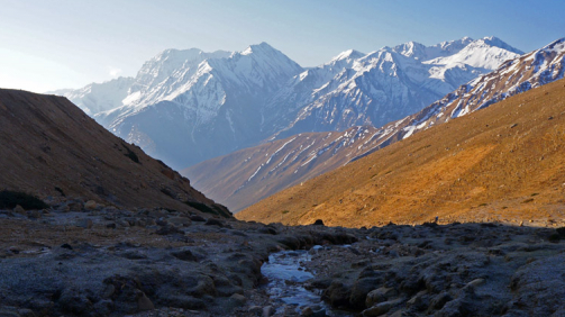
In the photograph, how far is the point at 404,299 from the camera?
1352 centimetres

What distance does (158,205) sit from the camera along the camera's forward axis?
41.3m

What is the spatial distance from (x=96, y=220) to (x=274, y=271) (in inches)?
418

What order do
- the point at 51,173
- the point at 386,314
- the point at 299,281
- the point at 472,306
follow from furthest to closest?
the point at 51,173, the point at 299,281, the point at 386,314, the point at 472,306

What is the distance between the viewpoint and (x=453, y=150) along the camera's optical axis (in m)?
71.2

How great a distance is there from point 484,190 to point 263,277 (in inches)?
1643

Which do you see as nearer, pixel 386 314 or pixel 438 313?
pixel 438 313

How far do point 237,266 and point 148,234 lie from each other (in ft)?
22.6

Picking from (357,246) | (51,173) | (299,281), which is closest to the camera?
(299,281)

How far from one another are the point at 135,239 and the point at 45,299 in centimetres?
914

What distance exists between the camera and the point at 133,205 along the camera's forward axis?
1495 inches

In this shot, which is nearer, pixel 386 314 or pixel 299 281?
pixel 386 314

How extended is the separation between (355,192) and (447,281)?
200 ft

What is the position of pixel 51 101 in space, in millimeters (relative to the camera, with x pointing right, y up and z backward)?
(-27684, 6727, -53397)

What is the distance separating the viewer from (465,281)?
12369 millimetres

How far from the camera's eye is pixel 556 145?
54610mm

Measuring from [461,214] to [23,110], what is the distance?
4589 cm

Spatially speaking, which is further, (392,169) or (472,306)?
(392,169)

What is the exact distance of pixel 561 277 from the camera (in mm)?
10634

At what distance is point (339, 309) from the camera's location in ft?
48.4

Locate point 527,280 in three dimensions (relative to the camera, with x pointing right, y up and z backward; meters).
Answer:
(5.82, -2.92, -10.90)

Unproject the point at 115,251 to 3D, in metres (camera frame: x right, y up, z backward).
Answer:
(-6.42, -3.55, -16.80)

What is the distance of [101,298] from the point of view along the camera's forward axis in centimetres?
1157
